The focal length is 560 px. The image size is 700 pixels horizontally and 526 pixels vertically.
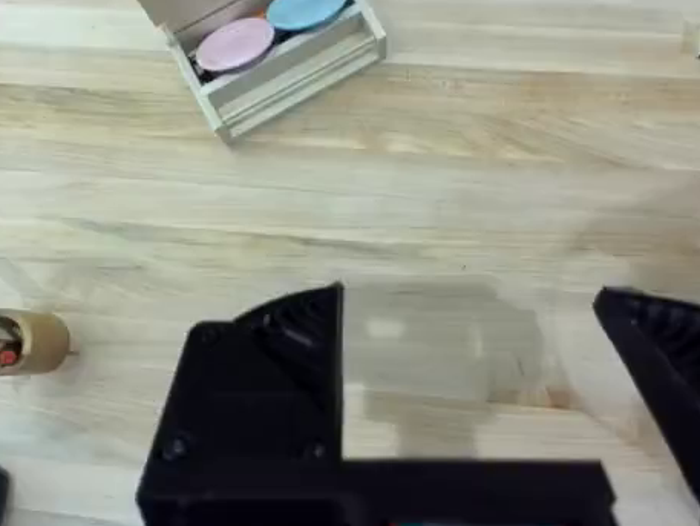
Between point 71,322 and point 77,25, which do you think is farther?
point 77,25

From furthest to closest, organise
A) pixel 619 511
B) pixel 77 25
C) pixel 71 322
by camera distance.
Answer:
pixel 77 25, pixel 71 322, pixel 619 511

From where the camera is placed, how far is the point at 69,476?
0.52 meters

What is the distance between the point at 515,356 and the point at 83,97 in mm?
507

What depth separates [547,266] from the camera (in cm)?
52.0

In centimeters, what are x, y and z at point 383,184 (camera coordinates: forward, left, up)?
(54.3, -3.3, 7.6)

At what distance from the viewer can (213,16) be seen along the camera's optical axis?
0.56 metres

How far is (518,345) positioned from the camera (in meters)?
0.51

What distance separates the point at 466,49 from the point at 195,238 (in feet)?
1.08

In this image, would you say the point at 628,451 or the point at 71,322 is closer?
the point at 628,451

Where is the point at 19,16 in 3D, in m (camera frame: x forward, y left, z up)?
(0.605, 0.361, 0.269)

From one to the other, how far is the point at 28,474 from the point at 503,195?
1.705 ft

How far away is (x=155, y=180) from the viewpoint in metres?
0.56

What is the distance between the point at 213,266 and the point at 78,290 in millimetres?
137

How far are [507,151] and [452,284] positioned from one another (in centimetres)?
14.1

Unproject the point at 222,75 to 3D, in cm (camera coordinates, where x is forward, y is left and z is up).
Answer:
(53.3, 12.2, 17.9)

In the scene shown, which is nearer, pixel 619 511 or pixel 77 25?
pixel 619 511

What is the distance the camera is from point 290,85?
1.803 ft

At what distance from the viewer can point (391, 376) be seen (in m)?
0.51

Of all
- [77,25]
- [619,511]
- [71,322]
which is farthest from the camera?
[77,25]

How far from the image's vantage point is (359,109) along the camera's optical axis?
557mm

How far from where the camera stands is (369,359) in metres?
0.52

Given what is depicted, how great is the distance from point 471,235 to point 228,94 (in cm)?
26.9
